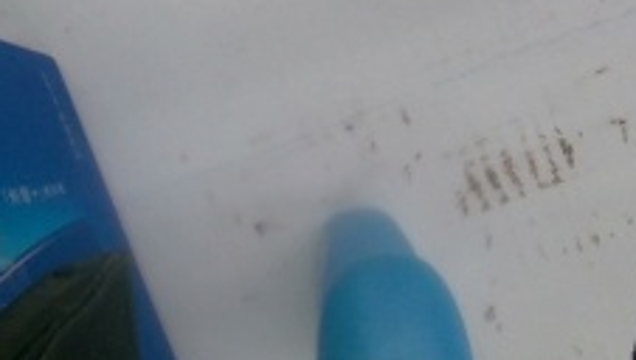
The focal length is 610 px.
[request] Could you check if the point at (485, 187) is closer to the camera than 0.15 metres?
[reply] No
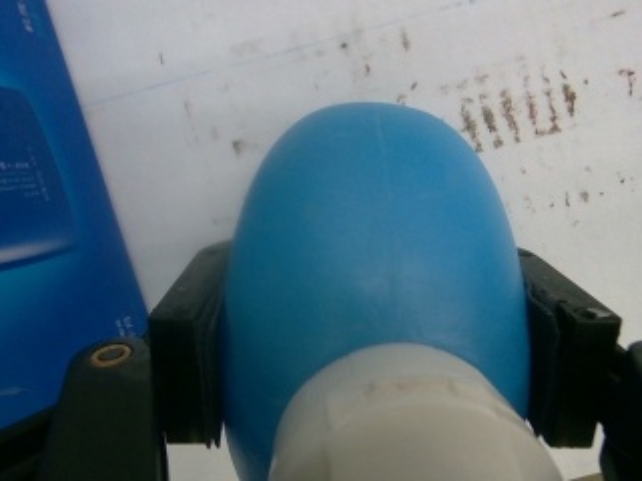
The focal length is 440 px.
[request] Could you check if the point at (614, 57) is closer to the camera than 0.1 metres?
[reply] No
